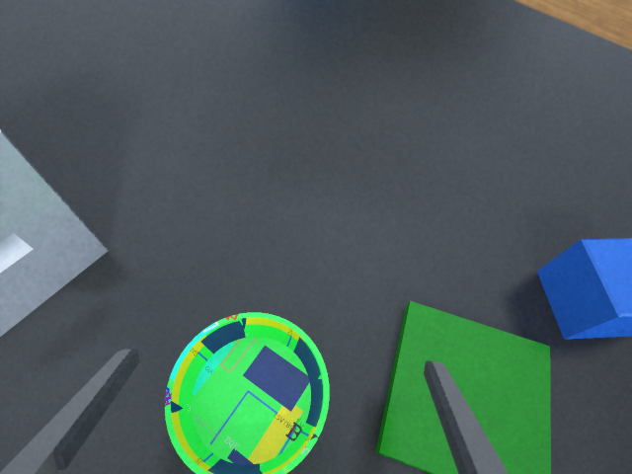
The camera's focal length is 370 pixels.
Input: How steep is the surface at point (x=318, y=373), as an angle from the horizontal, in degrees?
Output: 74
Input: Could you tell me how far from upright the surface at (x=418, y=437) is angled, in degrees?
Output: 90
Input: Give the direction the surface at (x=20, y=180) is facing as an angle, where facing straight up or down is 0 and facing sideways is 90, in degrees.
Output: 90
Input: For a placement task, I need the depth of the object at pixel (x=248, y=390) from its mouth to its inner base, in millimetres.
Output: 12
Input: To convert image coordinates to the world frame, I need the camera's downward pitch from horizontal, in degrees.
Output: 59
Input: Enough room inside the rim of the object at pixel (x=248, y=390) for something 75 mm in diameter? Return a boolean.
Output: false
